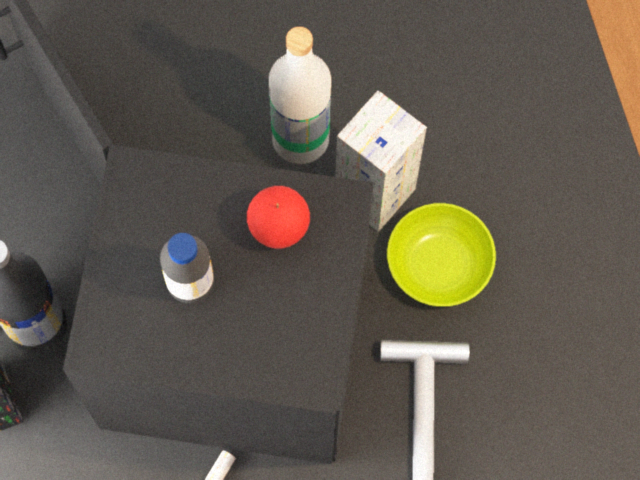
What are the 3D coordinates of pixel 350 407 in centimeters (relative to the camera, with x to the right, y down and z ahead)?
(3.8, 21.1, 201.9)

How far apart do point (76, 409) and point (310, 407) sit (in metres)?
0.421

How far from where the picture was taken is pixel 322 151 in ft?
6.946

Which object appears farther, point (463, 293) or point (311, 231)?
point (463, 293)

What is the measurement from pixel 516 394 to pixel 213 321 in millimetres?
470

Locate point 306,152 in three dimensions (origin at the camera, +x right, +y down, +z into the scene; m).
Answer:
(-0.018, -0.114, 2.086)

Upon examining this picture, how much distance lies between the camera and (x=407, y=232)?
2.074 meters

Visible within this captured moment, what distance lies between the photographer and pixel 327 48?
217.7cm

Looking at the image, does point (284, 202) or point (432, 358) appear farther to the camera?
point (432, 358)

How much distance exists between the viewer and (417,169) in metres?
2.035

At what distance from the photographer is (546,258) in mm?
2083

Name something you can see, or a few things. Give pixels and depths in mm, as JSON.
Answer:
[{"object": "box", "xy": [382, 154], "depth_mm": 1897}, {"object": "bottle", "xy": [300, 101], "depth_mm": 1938}]

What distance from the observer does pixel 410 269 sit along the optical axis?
6.795 feet

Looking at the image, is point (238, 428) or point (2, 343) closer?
point (238, 428)

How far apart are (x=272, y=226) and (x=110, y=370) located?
23.4 cm

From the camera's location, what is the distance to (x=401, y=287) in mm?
2030

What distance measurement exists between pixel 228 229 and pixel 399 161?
0.249 m

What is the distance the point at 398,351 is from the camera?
201.5cm
